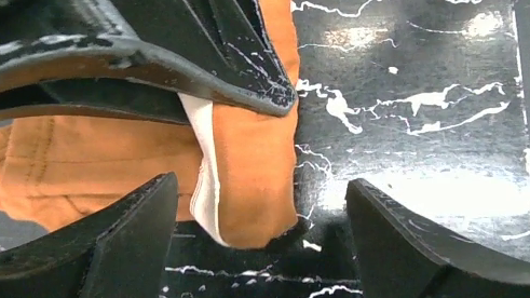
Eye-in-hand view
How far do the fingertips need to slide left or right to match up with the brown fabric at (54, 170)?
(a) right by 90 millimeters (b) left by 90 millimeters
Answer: (b)
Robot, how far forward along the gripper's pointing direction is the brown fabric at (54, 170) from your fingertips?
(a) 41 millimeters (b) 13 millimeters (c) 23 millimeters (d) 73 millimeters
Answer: (c)
